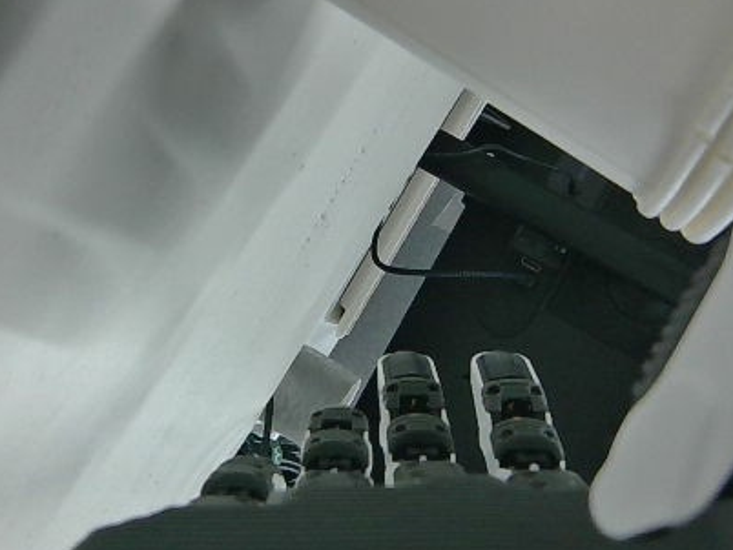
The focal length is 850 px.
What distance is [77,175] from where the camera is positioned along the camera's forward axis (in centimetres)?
17.8

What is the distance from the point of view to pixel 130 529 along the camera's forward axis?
0.354 ft

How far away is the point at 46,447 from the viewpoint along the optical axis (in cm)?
24.2

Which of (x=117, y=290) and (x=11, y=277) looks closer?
(x=11, y=277)

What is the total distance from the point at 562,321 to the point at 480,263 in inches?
3.17

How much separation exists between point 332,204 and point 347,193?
18mm

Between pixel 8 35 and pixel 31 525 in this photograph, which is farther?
pixel 31 525

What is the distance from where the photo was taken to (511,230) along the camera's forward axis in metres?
0.698

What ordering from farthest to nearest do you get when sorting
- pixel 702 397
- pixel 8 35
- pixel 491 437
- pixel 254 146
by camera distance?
pixel 254 146 → pixel 491 437 → pixel 8 35 → pixel 702 397

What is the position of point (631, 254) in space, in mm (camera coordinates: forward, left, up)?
(603, -187, 15)

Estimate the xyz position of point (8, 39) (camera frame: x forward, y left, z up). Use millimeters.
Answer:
(139, 60, 40)

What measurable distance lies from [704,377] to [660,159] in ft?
0.285

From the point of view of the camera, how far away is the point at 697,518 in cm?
8.4

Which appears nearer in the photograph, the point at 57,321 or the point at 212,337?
the point at 57,321

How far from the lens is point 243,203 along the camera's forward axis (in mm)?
280

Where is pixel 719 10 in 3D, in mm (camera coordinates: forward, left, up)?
(150, -62, 47)

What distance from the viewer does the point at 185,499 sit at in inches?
17.27

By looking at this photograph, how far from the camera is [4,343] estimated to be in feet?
0.622

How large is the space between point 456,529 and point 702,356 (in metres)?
0.035

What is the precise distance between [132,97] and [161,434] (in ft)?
0.629

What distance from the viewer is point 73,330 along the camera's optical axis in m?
0.217

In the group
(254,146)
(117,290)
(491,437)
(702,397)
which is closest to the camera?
(702,397)

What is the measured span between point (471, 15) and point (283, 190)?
0.146 metres
